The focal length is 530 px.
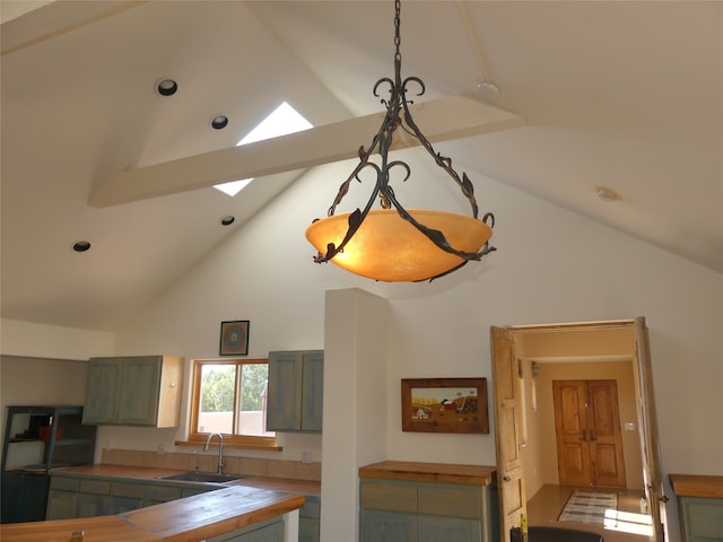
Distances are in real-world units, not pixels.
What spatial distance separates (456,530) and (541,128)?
113 inches

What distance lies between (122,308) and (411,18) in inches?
205

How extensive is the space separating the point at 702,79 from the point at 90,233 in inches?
192

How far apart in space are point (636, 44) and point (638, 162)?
1075 mm

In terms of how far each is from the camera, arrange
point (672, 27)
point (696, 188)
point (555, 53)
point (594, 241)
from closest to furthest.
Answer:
point (672, 27), point (555, 53), point (696, 188), point (594, 241)

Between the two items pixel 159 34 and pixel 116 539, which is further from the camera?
pixel 159 34

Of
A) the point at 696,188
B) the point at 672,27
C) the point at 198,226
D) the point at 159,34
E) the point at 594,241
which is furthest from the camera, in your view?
the point at 198,226

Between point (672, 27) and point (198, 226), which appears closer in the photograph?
point (672, 27)

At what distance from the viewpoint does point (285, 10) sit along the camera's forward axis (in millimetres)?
3420

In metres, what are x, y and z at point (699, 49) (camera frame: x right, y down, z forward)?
(1.02, -0.67, 1.58)

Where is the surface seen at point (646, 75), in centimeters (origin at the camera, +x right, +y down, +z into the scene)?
(102, -70, 188)

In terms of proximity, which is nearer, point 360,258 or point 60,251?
point 360,258

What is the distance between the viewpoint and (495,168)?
4430 millimetres

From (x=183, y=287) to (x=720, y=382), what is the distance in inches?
210

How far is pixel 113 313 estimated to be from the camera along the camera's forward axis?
627cm

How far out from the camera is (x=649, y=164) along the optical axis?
2635mm

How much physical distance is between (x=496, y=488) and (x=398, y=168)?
3037 millimetres

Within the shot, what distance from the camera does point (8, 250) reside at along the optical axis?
15.2ft

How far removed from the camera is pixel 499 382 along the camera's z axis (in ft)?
13.8

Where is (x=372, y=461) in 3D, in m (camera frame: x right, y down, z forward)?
(0.09, 1.61, 4.45)

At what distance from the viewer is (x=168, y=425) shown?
5691mm

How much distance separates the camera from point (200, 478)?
214 inches

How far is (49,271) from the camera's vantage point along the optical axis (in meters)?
5.12
